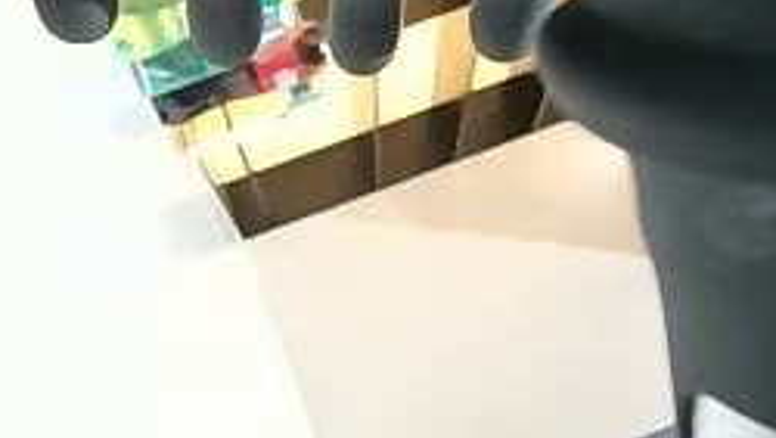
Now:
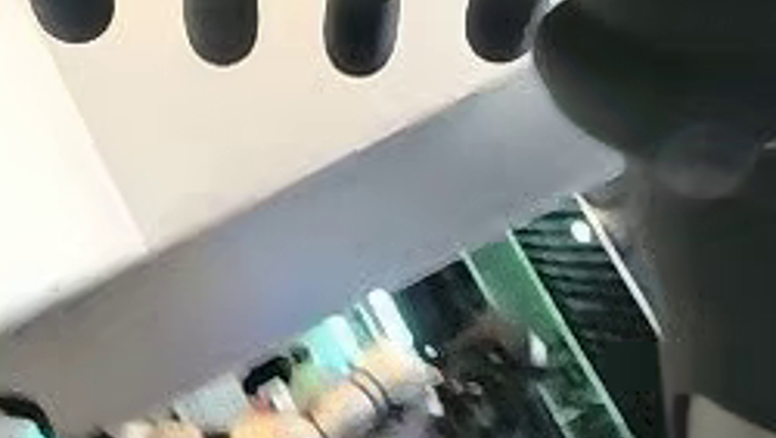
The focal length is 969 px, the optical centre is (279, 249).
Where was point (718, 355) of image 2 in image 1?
on the gripper
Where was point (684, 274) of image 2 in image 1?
on the gripper
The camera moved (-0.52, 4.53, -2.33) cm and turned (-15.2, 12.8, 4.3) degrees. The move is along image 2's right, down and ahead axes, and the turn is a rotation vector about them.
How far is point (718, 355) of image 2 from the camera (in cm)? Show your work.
Match in image 1: it moves with the camera, so can't triangulate
Estimated depth: about 7.4 cm
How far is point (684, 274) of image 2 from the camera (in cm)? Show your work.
Match in image 1: it moves with the camera, so can't triangulate
Estimated depth: about 7.3 cm
